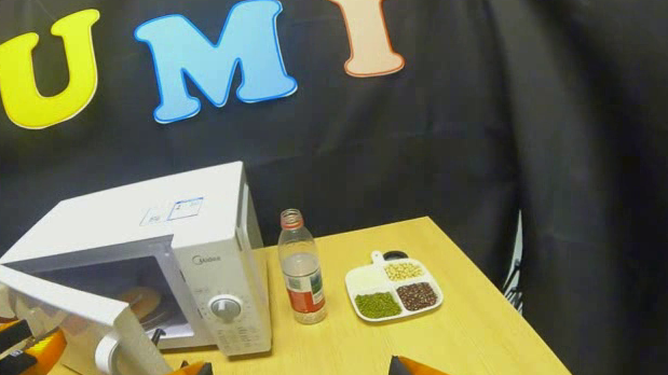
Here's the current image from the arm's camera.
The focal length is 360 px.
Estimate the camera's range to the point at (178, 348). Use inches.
19.2 in

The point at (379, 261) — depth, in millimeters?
682 mm

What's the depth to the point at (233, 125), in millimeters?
731 mm

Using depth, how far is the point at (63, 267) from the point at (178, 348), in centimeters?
25.3 cm

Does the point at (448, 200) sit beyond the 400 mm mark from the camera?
Yep

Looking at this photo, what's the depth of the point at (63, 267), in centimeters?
37.6 cm

